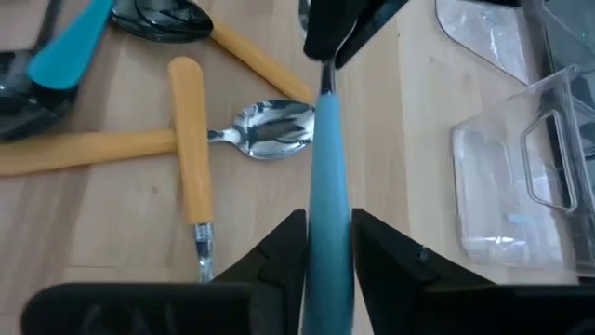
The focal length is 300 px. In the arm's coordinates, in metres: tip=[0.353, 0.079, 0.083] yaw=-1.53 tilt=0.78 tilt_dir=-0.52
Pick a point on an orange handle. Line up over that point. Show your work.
Orange handle: pixel (184, 69)
Spot straight below the gripper: (327, 219)
Error right in the image ≈ -0.048 m
Error up in the image ≈ 0.087 m
Image right, in the arm's axes = (cos(yaw), sin(yaw)) = (cos(-1.53), sin(-1.53)) = (0.041, -0.999)
Image up, in the arm's axes = (-sin(yaw), cos(yaw)) = (0.999, 0.041)
Move = error right · image right + error up · image up = -0.048 · (0.041, -0.999) + 0.087 · (0.999, 0.041) = (0.085, 0.052) m
New position = tip + move = (0.353, 0.079) + (0.085, 0.052) = (0.438, 0.131) m
Length of the move = √(0.085² + 0.052²) = 0.100 m
Lined up to begin with (within 0.02 m)? 0.100 ≥ 0.02, so no
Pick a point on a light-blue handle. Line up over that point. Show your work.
Light-blue handle: pixel (329, 273)
Spot straight below the gripper: (327, 219)
Error right in the image ≈ -0.008 m
Error up in the image ≈ -0.018 m
Image right, in the arm's axes = (cos(yaw), sin(yaw)) = (cos(-1.53), sin(-1.53)) = (0.041, -0.999)
Image up, in the arm's axes = (-sin(yaw), cos(yaw)) = (0.999, 0.041)
Move = error right · image right + error up · image up = -0.008 · (0.041, -0.999) + (-0.018) · (0.999, 0.041) = (-0.018, 0.007) m
New position = tip + move = (0.353, 0.079) + (-0.018, 0.007) = (0.335, 0.086) m
Length of the move = √((-0.018)² + 0.007²) = 0.019 m
Lined up to begin with (within 0.02 m)? 0.019 < 0.02, so yes
